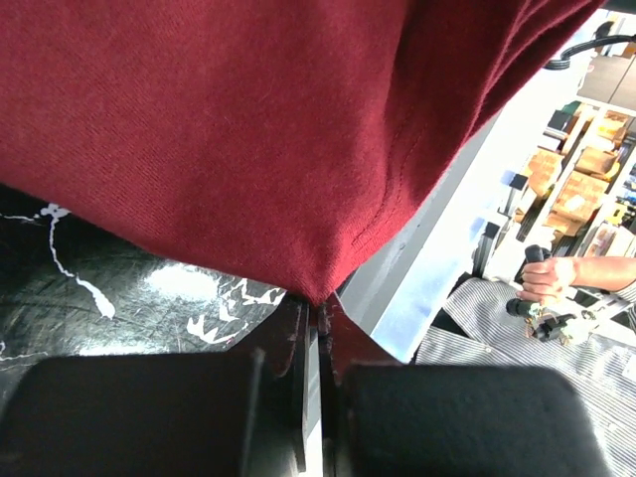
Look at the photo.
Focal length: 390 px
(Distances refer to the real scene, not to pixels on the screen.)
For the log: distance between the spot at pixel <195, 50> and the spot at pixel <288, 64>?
about 25 mm
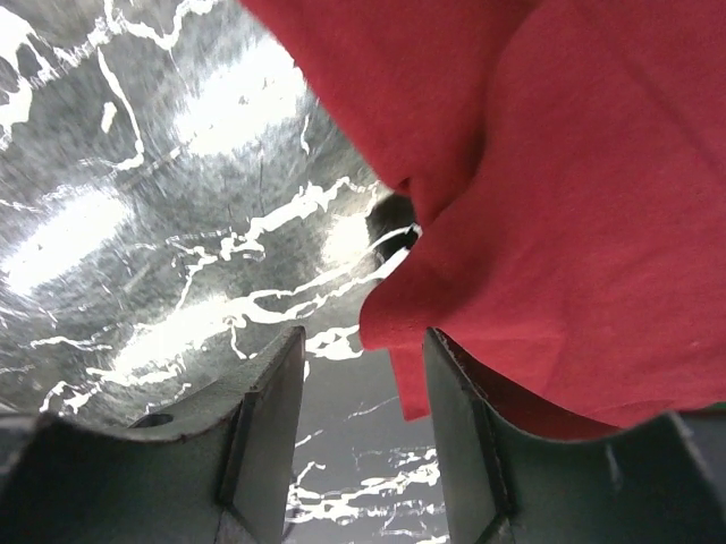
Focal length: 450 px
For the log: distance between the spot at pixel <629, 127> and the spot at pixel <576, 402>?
about 146 mm
